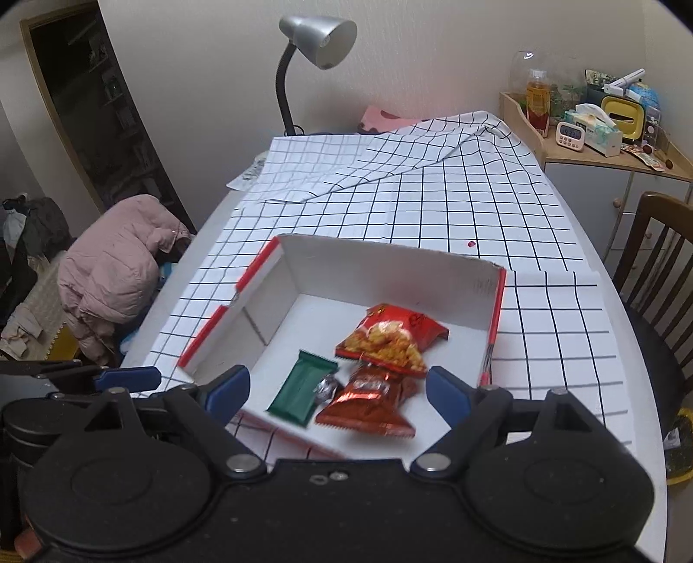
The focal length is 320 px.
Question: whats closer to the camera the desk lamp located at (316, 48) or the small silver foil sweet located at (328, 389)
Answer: The small silver foil sweet.

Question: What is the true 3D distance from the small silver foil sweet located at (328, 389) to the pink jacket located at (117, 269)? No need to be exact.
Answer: Roughly 35 inches.

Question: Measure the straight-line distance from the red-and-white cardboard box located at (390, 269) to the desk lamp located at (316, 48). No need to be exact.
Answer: Roughly 21 inches.

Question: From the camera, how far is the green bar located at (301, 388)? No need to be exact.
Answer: Roughly 14 inches.

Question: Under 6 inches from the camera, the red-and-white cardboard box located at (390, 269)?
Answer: No.

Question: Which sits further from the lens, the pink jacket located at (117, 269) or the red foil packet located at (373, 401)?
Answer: The pink jacket.

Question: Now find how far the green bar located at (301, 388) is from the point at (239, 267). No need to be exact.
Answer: Roughly 11 inches.

